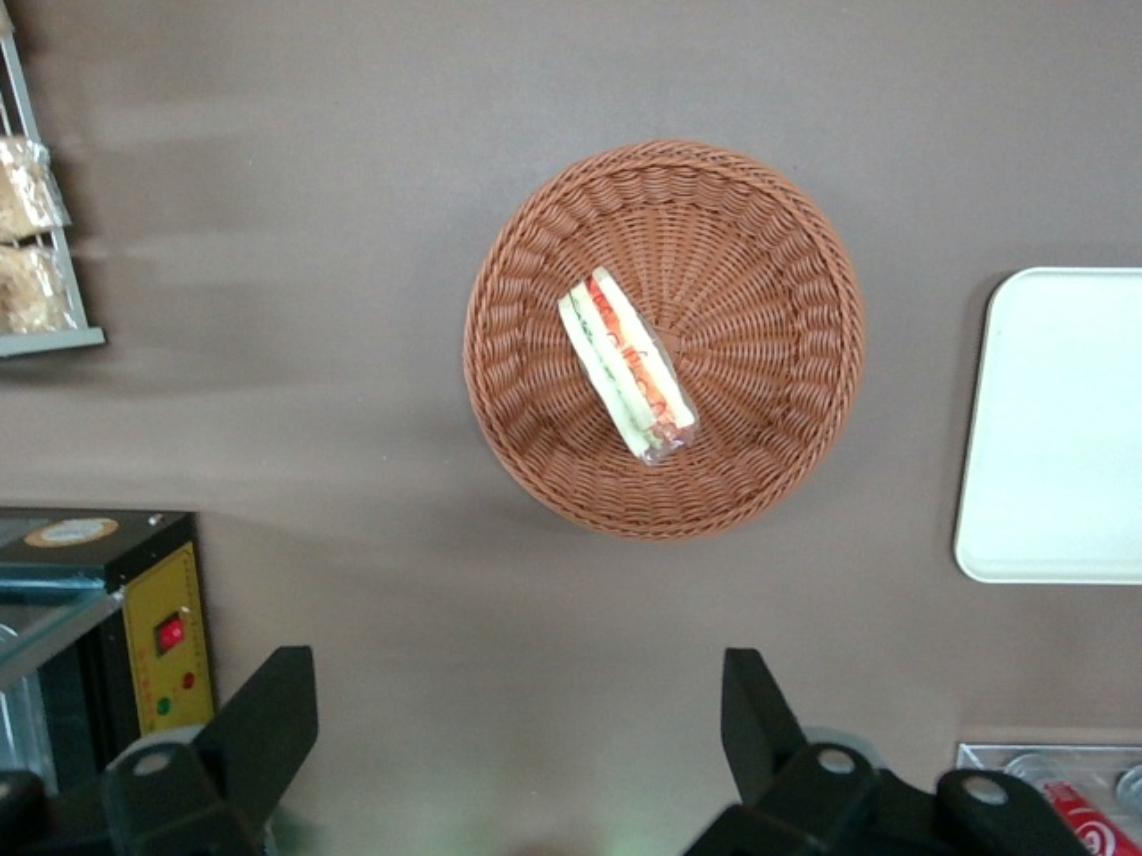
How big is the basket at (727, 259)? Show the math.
Physical size ≈ 29.2 cm
Edge pixels: (615, 534), (712, 148)
Size in the image = √((712 − 615)² + (534 − 148)²) = 398 px
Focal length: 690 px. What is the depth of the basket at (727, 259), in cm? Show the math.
Distance = focal length × physical size ÷ size in the image = 690 × 29.2 ÷ 398 = 50.6 cm
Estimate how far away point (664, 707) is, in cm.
64.4
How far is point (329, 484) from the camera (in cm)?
60.1
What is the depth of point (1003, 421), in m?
0.57
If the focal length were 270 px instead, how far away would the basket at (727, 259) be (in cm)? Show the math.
Distance = focal length × physical size ÷ size in the image = 270 × 29.2 ÷ 398 = 19.8 cm
